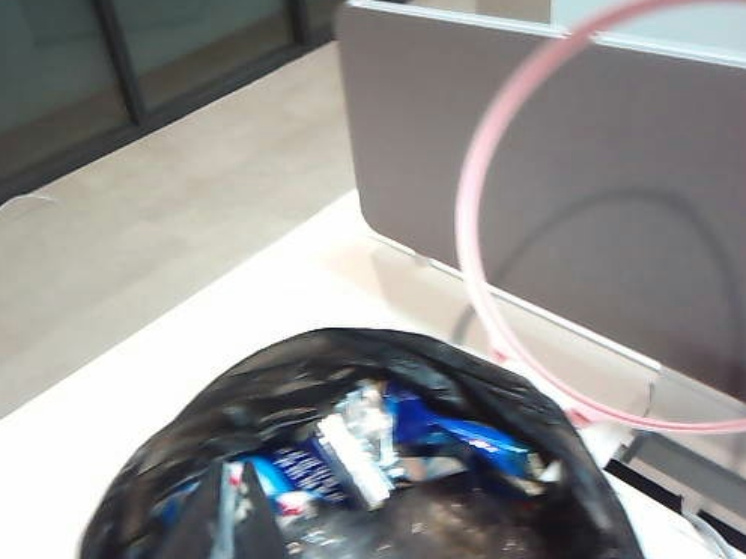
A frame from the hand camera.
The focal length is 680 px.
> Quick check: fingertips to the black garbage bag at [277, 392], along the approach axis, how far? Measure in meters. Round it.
0.21 m
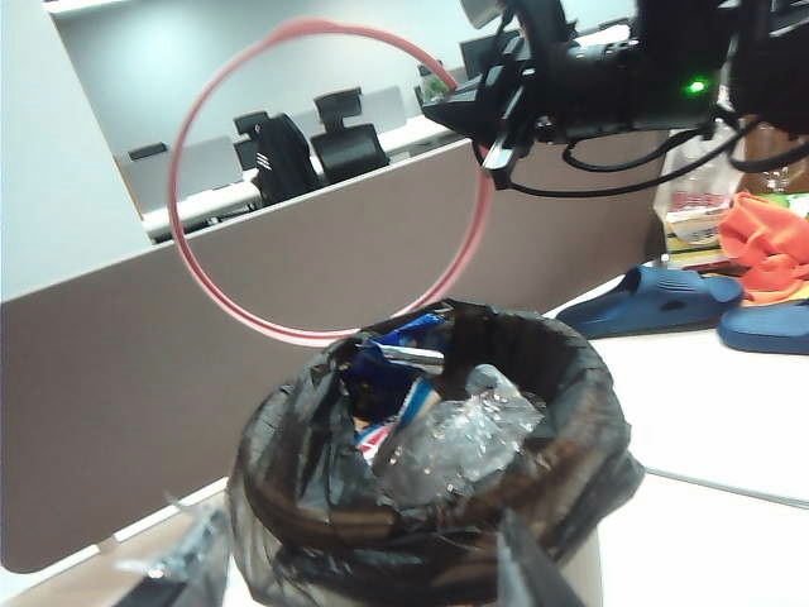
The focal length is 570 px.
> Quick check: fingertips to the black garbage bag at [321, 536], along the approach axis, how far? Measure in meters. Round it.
0.14 m
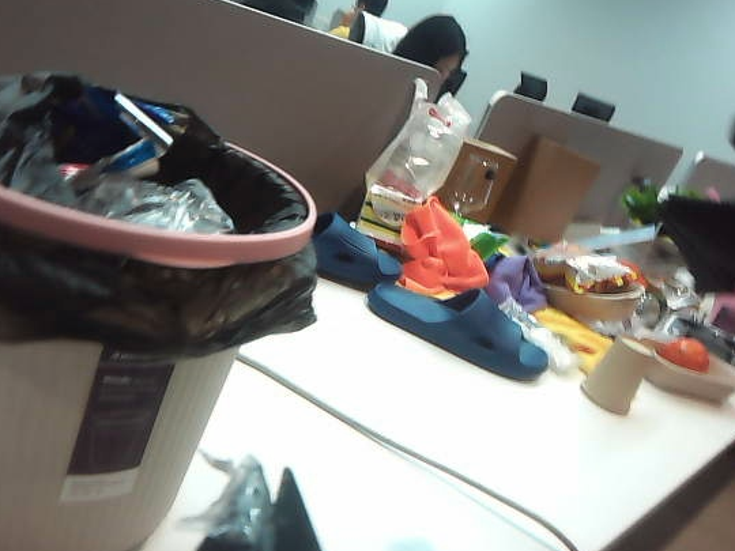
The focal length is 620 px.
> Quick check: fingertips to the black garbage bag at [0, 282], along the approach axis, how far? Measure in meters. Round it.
0.16 m
